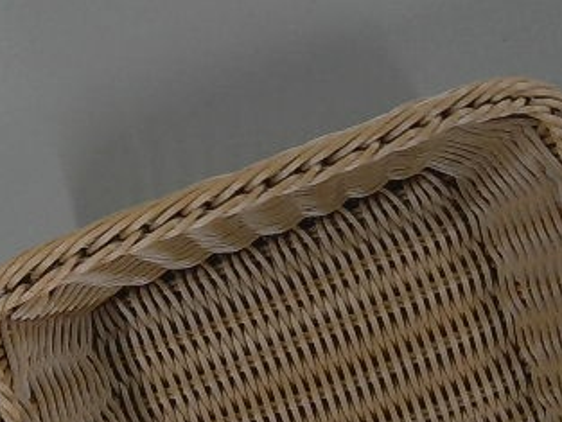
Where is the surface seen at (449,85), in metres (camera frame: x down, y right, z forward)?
(-0.056, 0.075, 0.375)

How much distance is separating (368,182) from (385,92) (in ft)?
0.17

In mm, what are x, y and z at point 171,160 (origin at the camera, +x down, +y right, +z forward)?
(-22, -49, 370)

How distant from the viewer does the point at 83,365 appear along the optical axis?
0.35 metres

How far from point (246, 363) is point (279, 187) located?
9.8cm

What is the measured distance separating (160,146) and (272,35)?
70 mm

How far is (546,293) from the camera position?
350mm

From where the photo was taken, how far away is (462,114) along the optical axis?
305mm

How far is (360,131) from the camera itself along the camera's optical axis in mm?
306

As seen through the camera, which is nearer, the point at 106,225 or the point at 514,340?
the point at 106,225

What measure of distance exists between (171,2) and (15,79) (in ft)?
0.25

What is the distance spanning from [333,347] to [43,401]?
0.12 m

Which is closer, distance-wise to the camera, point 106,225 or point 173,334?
point 106,225

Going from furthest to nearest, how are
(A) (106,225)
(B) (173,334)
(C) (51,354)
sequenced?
(B) (173,334) → (C) (51,354) → (A) (106,225)

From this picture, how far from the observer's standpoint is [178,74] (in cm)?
36.6

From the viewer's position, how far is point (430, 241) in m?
0.36

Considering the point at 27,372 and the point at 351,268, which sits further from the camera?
the point at 351,268

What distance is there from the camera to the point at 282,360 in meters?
0.37

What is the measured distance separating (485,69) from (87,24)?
0.586 ft

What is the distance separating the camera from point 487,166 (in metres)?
0.35

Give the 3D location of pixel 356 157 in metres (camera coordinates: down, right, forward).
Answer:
(-0.020, 0.027, 0.306)

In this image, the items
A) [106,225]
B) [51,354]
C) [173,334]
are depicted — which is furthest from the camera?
[173,334]

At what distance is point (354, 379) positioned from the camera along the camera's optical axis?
1.214ft
